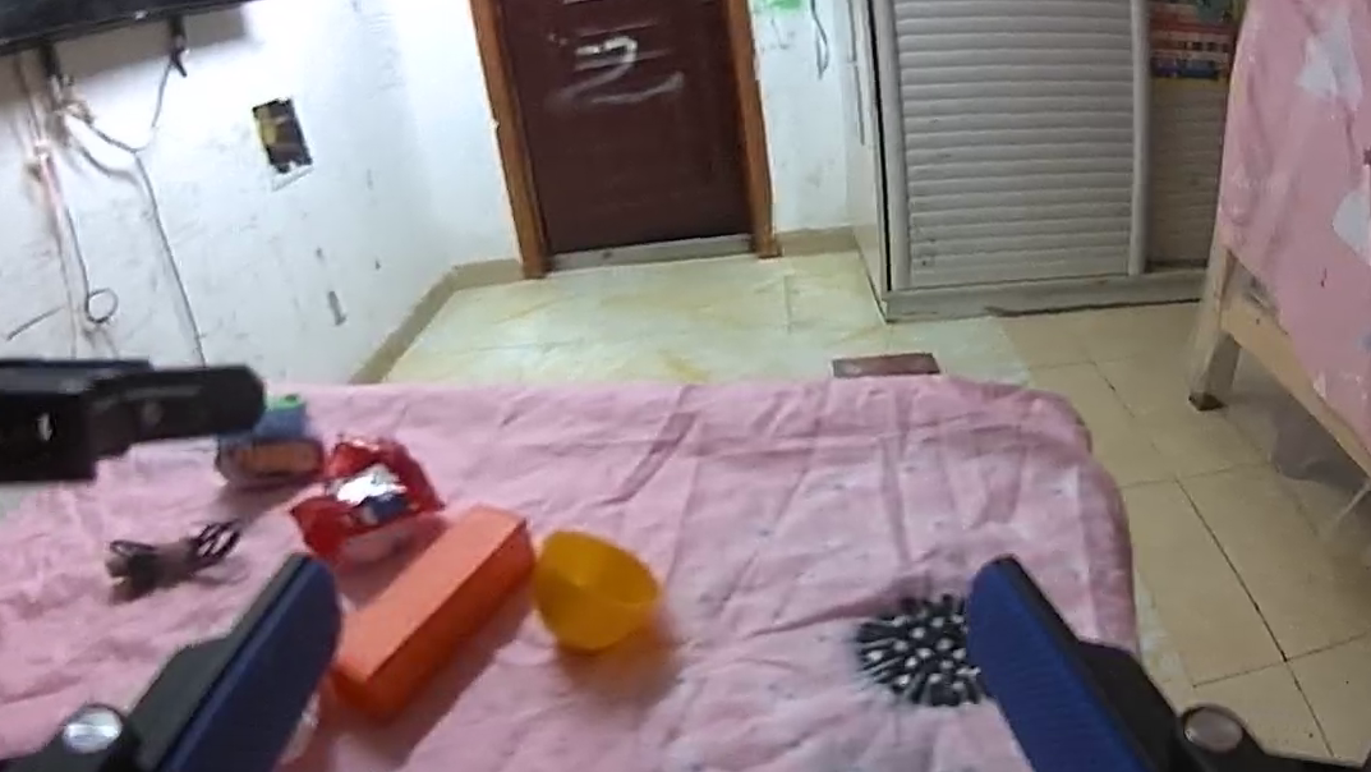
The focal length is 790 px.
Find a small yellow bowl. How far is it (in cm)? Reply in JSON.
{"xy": [596, 589], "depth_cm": 25.0}
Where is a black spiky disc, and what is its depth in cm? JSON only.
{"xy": [915, 647], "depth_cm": 22.8}
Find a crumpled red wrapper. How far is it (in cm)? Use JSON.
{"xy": [366, 510], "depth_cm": 29.6}
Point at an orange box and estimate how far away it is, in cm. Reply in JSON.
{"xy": [436, 606], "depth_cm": 24.6}
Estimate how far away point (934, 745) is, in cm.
19.1
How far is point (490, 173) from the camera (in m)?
2.690
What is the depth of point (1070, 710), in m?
0.076
